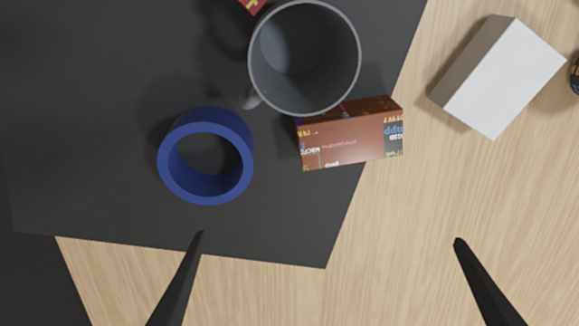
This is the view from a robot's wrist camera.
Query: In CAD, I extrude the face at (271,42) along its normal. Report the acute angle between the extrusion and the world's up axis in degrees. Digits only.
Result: 0
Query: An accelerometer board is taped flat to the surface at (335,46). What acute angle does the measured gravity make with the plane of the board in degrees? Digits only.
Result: 7
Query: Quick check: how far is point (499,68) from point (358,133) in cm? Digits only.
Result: 15.1
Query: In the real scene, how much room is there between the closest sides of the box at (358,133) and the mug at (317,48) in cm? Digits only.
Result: 3.2
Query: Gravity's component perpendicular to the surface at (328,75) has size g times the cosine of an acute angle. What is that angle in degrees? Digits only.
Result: 85
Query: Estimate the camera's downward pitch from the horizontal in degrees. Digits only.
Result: 62
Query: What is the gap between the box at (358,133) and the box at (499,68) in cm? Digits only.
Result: 4.5
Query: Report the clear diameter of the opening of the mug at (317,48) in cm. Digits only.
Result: 8.1
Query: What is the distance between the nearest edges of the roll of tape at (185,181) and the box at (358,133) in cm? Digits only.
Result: 4.9
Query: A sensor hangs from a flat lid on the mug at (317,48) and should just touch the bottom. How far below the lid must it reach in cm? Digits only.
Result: 9.9
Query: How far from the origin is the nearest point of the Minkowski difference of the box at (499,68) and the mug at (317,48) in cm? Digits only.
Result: 12.4
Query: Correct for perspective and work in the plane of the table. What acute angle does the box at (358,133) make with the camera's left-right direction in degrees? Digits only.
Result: 8
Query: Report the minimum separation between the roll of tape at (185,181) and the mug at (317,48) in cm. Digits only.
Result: 3.2
